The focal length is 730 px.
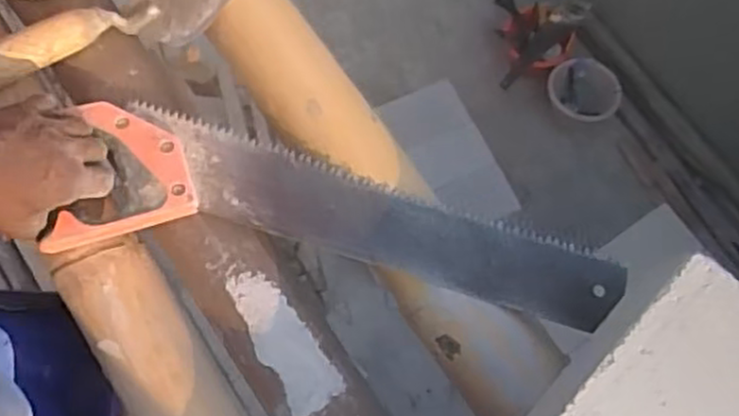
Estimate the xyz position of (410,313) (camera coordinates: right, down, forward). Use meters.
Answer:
(0.034, 0.086, 0.598)

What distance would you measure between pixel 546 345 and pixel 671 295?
0.118 m

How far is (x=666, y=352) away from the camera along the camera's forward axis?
0.485m

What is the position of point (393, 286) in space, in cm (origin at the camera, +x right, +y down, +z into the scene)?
(1.9, 6.3, 59.0)

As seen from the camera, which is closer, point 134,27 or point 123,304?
point 123,304

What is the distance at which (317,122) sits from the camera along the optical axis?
62.8cm

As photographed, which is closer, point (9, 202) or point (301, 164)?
point (9, 202)

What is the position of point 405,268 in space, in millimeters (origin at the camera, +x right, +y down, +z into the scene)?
(29, 48, 586)

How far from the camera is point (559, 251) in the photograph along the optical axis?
23.85 inches

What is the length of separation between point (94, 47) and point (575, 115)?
247.6cm

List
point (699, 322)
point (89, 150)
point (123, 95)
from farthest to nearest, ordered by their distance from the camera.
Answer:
point (123, 95), point (89, 150), point (699, 322)

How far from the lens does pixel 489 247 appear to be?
602mm

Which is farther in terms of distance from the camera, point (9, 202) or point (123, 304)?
point (123, 304)

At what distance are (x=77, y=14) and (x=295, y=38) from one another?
0.180 m

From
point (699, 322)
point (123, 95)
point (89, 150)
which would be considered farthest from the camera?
point (123, 95)

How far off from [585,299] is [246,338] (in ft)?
0.905

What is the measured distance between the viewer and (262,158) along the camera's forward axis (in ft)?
1.971

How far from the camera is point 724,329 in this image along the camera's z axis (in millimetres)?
492

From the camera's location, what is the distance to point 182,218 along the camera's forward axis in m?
0.585

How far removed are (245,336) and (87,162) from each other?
7.06 inches

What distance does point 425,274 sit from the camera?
587 millimetres

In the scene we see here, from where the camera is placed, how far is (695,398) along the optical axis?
48.0 centimetres

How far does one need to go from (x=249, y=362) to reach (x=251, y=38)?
27.5 cm
